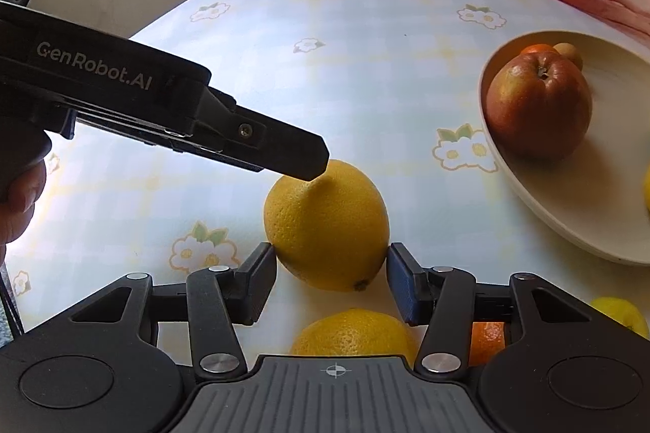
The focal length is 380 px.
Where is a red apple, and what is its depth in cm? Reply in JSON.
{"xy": [537, 104], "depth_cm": 17.2}
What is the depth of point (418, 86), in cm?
26.1
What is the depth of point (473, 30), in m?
0.298
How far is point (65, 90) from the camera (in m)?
0.077
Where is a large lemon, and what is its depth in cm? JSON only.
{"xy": [324, 225], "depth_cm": 13.1}
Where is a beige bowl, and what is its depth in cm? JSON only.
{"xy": [588, 198], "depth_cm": 18.4}
